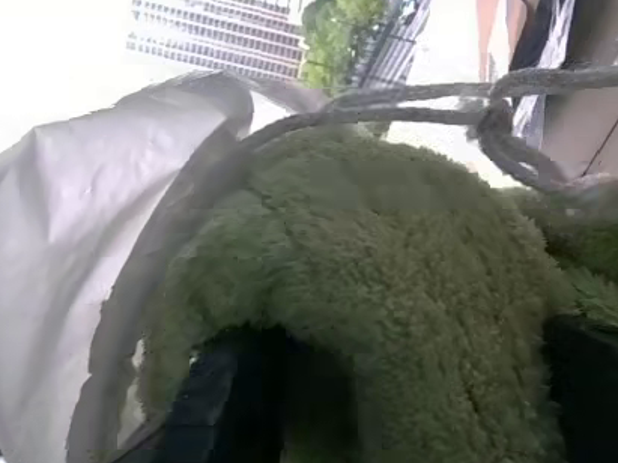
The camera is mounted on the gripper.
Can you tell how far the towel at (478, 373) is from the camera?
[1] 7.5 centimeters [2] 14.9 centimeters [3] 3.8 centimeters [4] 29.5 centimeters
[1]
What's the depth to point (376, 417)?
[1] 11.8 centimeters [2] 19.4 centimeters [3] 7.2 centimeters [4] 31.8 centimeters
[3]
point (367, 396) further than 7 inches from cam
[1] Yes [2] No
[2]
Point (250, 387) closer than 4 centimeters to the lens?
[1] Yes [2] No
[2]
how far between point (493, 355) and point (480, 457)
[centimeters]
1.4 centimeters
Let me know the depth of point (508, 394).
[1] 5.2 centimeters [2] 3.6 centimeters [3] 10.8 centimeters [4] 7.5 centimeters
[4]
